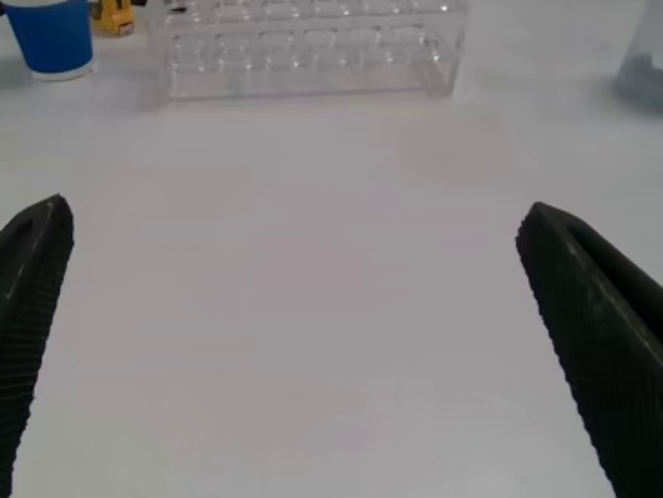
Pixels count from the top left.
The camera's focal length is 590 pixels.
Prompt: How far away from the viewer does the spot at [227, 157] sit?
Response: 40.3 centimetres

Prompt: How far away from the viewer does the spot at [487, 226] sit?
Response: 36.3 centimetres

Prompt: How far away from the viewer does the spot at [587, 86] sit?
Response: 50.2 centimetres

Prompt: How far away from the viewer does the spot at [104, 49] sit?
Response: 52.8 centimetres

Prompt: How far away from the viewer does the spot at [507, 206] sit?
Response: 37.8 centimetres

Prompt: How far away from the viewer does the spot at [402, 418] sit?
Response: 26.0 centimetres

